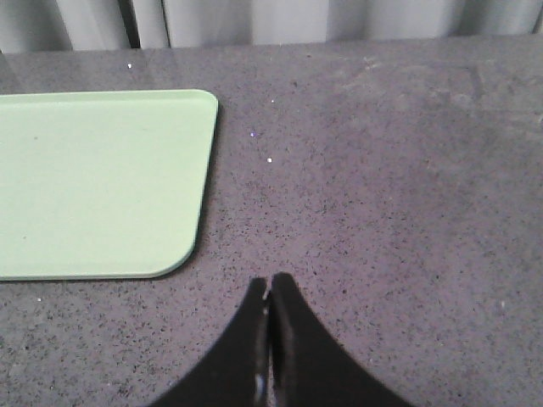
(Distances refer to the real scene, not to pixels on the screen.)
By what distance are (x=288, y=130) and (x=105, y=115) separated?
21.6 centimetres

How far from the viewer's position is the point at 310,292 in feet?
1.05

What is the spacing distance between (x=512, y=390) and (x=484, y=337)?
36mm

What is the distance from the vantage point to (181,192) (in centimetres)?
39.9

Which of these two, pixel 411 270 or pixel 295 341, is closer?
pixel 295 341

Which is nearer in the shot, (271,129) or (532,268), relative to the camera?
(532,268)

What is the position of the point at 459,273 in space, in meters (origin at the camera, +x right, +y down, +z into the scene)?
(0.148, 0.062, 0.327)

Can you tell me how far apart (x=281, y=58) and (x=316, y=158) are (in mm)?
215

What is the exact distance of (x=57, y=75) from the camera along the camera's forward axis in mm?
569

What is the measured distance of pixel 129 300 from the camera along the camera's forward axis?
32.4 centimetres

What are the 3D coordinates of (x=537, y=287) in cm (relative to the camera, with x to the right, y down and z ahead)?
(20.1, 7.0, 31.5)

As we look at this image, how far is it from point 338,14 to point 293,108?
0.629ft

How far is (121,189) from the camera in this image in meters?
0.41

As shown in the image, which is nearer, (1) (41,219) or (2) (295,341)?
(2) (295,341)

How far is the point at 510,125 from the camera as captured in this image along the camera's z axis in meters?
0.45

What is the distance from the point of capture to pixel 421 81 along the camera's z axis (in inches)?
20.39

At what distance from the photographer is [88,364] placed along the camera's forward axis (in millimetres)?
292

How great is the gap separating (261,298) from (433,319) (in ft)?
0.80

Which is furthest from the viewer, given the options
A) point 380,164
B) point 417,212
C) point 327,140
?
point 327,140

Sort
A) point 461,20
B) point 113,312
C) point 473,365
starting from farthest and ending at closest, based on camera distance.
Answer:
point 461,20
point 113,312
point 473,365

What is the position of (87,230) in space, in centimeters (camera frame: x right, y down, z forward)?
(-16.0, 3.2, 37.1)

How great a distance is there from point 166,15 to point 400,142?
1.239ft

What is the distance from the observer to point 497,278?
1.058ft
